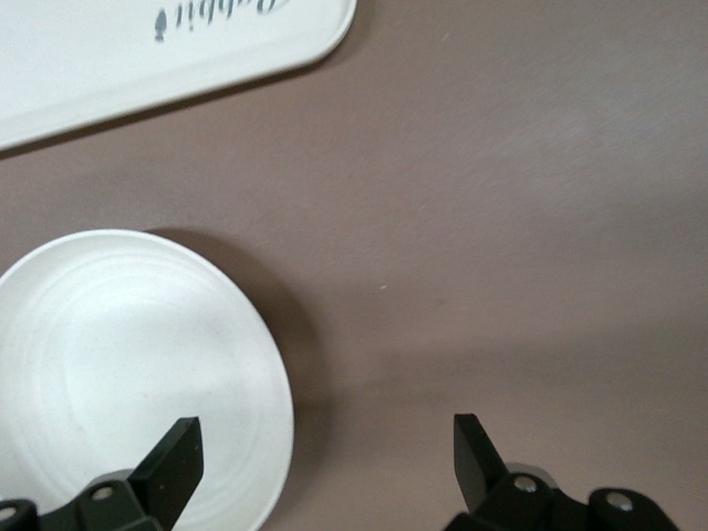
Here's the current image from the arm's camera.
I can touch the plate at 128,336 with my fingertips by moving 12.4 centimetres left, 0.8 centimetres up and 9.1 centimetres forward.
